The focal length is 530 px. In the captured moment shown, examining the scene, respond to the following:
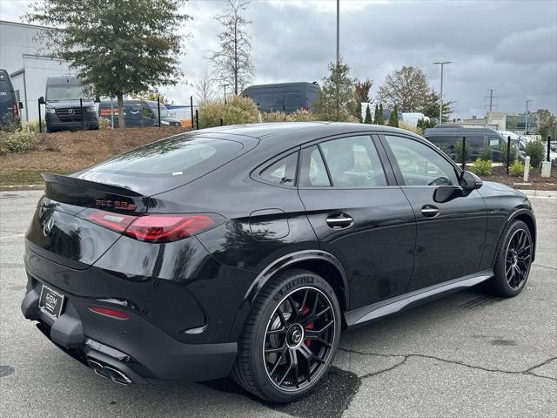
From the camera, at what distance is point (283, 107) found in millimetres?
27328

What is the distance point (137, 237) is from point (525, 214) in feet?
12.6

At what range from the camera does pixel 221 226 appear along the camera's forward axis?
2.72 metres

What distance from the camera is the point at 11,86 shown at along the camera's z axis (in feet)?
64.4

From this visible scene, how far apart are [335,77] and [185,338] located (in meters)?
19.6

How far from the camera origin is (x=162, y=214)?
8.67 feet

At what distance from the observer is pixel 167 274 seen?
2.55 metres

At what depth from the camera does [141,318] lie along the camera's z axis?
8.43ft

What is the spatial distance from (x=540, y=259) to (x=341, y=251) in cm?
444

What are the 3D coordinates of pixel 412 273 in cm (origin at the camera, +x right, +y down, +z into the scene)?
(94, 45, 376)

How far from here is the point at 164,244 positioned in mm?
2584

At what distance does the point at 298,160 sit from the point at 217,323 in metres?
1.15

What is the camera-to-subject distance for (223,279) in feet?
8.83

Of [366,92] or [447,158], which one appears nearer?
[447,158]

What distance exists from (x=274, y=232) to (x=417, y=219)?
132cm

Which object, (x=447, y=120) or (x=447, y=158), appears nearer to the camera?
(x=447, y=158)

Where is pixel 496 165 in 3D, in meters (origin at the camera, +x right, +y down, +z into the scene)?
(8.18, -1.62, 19.97)

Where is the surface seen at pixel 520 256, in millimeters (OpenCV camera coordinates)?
(2294, 449, 5035)

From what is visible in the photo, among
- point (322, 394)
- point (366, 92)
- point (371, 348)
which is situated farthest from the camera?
point (366, 92)

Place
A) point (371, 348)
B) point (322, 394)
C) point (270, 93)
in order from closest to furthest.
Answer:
point (322, 394) < point (371, 348) < point (270, 93)

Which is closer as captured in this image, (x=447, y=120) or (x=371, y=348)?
(x=371, y=348)

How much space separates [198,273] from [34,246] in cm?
116

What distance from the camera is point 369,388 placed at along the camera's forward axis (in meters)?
3.22
